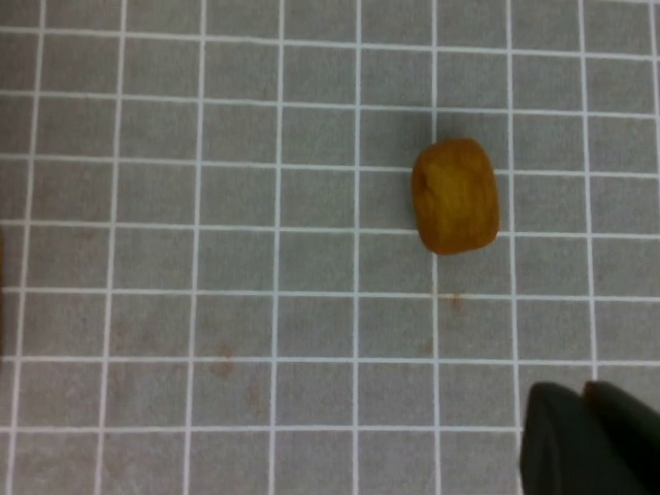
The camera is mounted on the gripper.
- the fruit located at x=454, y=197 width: 5 cm
